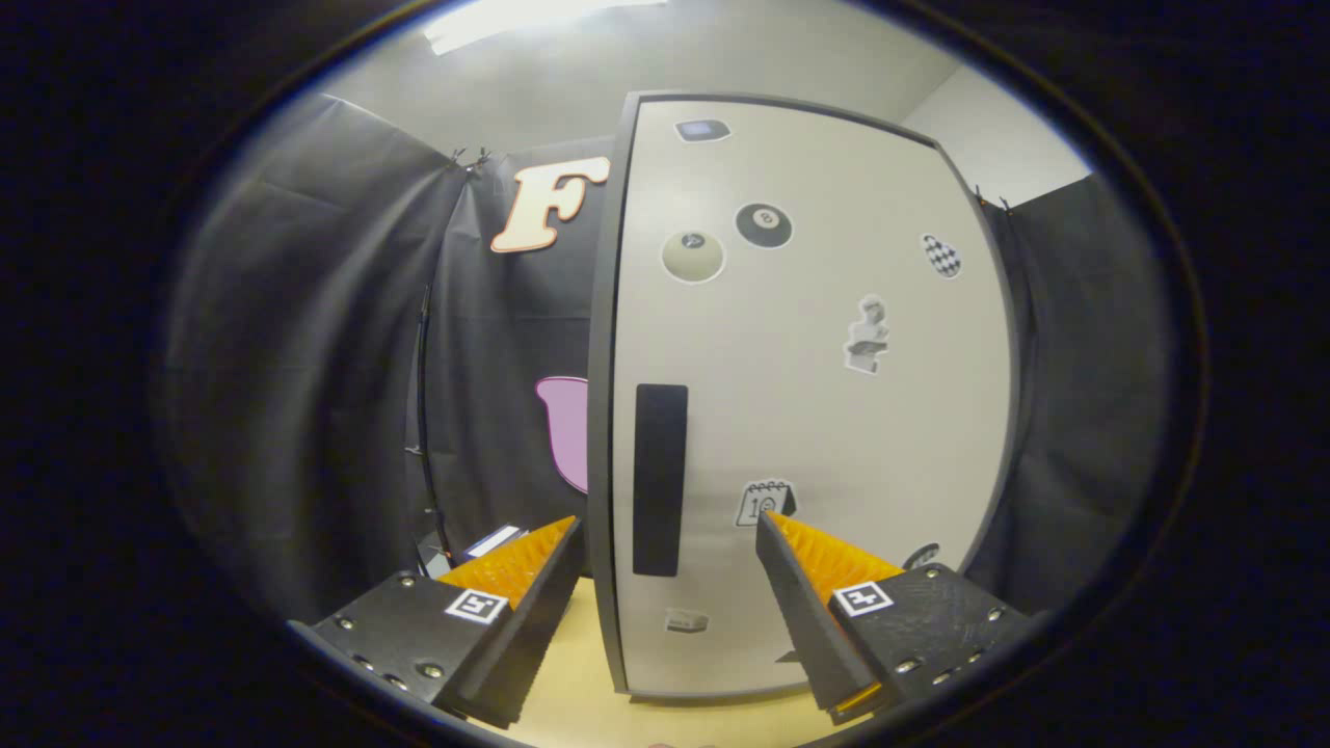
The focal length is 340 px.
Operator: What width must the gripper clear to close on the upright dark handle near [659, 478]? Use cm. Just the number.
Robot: 3.3
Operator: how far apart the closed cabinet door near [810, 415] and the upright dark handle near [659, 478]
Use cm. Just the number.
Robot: 11.0
